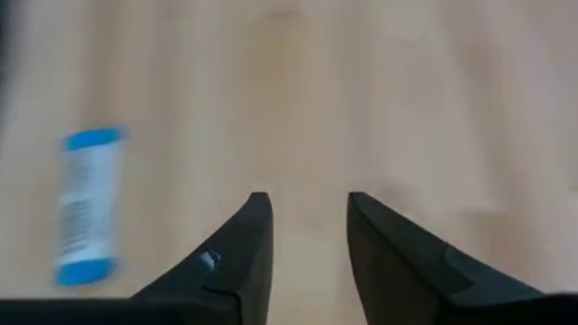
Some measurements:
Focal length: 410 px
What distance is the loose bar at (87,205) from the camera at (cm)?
The camera is 25.3 cm from the loose bar at (87,205).
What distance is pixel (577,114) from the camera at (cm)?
The camera is 22.9 cm from pixel (577,114).
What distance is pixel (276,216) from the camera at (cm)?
The camera is 23.7 cm from pixel (276,216).
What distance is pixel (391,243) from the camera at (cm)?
The camera is 7.9 cm from pixel (391,243).
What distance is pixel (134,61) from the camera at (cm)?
The camera is 28.0 cm from pixel (134,61).
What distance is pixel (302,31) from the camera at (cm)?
The camera is 26.8 cm from pixel (302,31).
